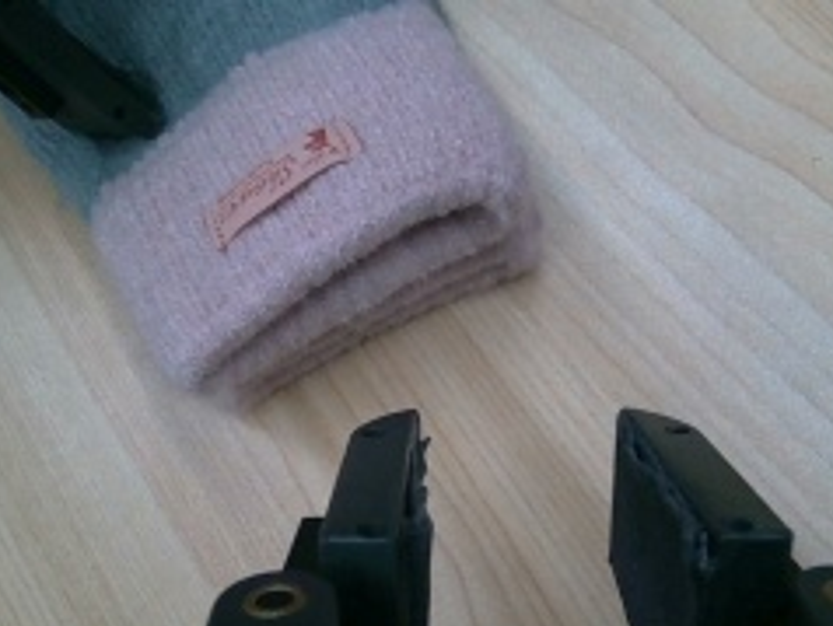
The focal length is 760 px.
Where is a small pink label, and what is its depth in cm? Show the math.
Position in the image: (323, 148)
Edge pixels: (210, 228), (350, 129)
Size in pixels = √((350 − 210)² + (228 − 129)²) = 171 px
Actual size ≈ 3.3 cm
Distance = focal length × actual size / size in pixels = 760 × 3.3 / 171 = 14.7 cm
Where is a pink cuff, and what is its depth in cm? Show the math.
Position in the image: (407, 229)
Edge pixels: (124, 290), (500, 110)
Size in pixels = √((500 − 124)² + (290 − 110)²) = 417 px
Actual size ≈ 8.4 cm
Distance = focal length × actual size / size in pixels = 760 × 8.4 / 417 = 15.3 cm
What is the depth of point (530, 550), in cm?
15.2
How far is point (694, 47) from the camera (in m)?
0.173
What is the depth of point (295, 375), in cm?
16.4
